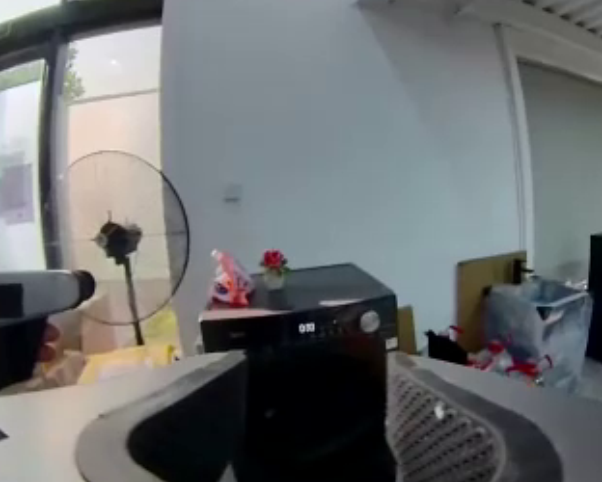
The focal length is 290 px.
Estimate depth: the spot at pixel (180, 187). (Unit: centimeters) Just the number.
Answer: 149.2
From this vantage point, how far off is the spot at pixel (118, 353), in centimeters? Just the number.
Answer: 124.0
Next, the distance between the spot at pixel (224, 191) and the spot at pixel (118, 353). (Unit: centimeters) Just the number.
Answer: 98.0
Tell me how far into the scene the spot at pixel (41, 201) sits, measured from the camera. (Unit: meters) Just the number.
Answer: 1.654
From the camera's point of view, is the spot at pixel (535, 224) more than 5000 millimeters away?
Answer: No.
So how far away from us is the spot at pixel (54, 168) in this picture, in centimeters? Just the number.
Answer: 168.4
